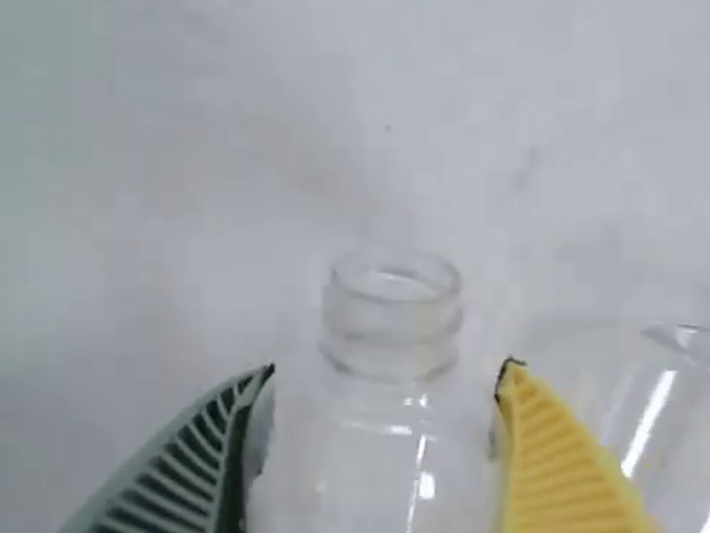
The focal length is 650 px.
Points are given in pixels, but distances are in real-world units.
As the crow flies, pixel (653, 503) to pixel (186, 3) is 173 mm.
Pixel (388, 233) has a depth from the camera of 161 mm.
From the viewpoint of this photo, pixel (186, 3) is 150 mm away.
The photo places pixel (653, 503) at a depth of 174 mm.
Looking through the camera, pixel (150, 306) is about 168 mm away.
distance from pixel (150, 306) to pixel (22, 86) is roughly 61 mm
Pixel (689, 114) appears at a camera distance of 152 mm.
